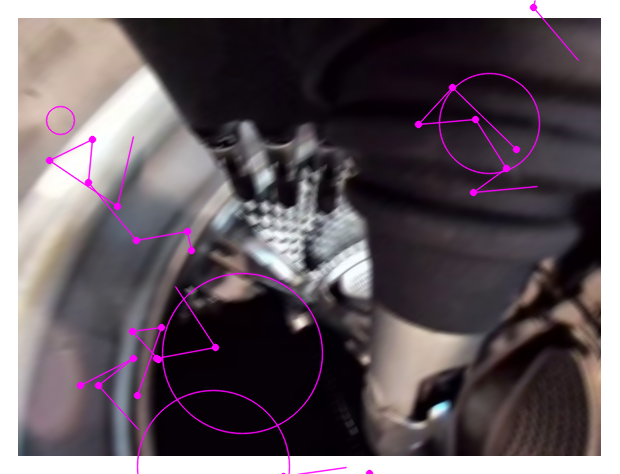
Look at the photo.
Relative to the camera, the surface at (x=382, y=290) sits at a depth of 2.7 in.
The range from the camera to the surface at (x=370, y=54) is 1.9 in.
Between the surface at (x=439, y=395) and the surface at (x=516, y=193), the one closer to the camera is the surface at (x=516, y=193).
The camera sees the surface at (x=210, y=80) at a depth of 2.4 in.
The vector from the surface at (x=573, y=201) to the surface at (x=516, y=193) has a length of 0.5 in.
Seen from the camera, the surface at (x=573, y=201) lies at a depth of 2.0 in.
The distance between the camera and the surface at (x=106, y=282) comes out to 6.1 in.
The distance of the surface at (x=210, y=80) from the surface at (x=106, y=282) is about 5.7 in.
